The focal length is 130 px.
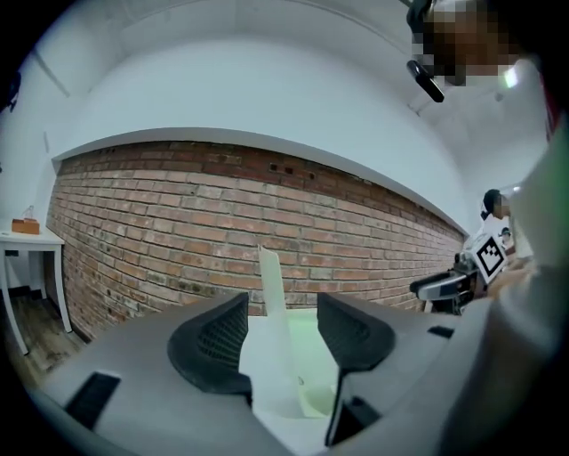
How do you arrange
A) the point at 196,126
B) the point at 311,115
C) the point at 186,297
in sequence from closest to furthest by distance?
1. the point at 196,126
2. the point at 186,297
3. the point at 311,115

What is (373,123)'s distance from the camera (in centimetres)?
65.3

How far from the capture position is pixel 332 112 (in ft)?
1.884

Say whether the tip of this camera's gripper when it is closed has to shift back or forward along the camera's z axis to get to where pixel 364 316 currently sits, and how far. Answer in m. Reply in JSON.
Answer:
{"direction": "back", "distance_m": 0.058}

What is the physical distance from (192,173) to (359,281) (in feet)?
3.302

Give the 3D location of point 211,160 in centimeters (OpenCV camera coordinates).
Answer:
(-35.3, -32.3, 55.4)

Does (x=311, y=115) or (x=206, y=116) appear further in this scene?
(x=311, y=115)

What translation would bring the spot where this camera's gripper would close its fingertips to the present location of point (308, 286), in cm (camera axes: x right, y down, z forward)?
(10.1, 21.3, 47.3)

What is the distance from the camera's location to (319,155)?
560 mm

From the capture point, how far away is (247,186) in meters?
0.578

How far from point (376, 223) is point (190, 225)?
0.974 meters

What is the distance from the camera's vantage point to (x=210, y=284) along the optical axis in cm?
49.6

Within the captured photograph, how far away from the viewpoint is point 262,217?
0.576m

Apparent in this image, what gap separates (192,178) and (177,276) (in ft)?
1.451

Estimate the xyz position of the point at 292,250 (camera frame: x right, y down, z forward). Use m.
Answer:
(0.035, 0.099, 0.587)

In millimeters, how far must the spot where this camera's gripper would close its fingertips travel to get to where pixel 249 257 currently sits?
467

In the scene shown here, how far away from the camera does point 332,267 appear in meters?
0.619

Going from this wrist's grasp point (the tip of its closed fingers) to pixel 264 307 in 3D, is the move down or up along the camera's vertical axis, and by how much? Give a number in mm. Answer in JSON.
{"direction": "down", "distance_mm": 290}

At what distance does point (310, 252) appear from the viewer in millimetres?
603

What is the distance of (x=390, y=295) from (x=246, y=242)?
94.3 centimetres

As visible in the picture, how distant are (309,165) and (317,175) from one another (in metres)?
0.067

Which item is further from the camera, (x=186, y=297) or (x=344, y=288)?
(x=344, y=288)

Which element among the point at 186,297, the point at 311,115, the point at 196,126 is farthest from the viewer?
the point at 311,115

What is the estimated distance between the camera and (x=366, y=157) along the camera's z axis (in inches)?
22.76

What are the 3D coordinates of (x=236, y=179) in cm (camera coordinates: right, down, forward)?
(-21.9, -22.3, 57.2)

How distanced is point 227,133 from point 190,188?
29.0 centimetres

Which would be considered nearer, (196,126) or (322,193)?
(196,126)
